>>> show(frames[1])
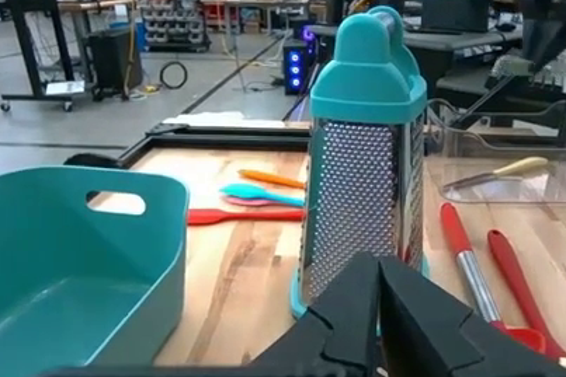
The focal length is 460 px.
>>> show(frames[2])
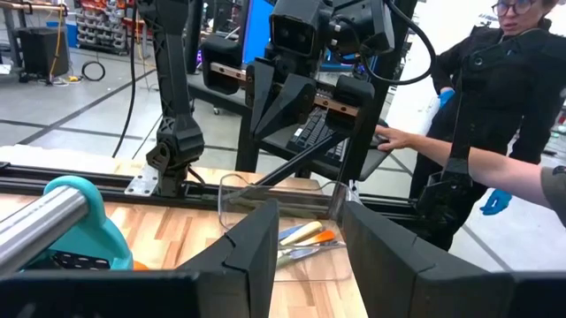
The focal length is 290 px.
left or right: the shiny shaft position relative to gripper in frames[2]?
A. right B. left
B
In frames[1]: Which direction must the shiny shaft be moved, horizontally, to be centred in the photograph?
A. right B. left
B
